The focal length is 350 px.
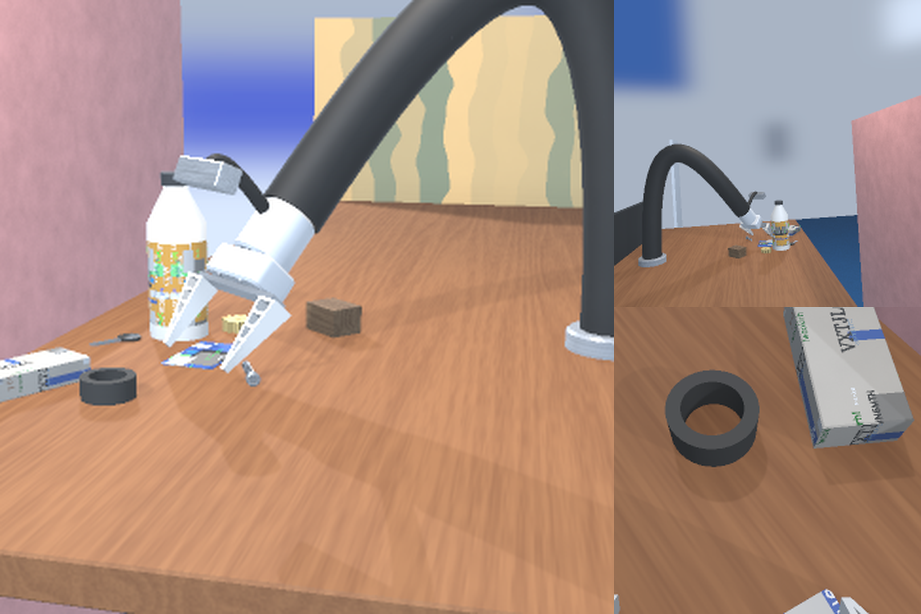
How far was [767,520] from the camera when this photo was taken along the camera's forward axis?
17.3 cm

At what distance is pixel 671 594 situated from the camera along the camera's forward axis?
0.152 meters

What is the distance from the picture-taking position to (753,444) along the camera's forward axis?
7.58 inches

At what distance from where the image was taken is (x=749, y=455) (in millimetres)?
189

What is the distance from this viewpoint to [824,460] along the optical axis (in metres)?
0.193

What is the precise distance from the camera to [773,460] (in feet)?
0.621

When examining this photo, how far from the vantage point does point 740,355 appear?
0.220 meters

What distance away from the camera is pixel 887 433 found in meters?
0.192

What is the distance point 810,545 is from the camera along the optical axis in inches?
6.68
